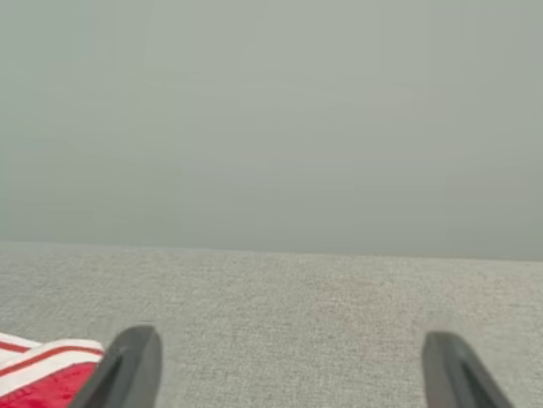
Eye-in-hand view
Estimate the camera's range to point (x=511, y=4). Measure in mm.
Looks like 556 mm.

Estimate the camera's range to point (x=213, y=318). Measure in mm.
Looks like 355 mm.

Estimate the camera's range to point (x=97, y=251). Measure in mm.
Looks like 448 mm.

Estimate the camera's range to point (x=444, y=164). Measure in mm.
Looks like 619 mm.

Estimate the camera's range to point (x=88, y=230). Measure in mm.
Looks like 724 mm.

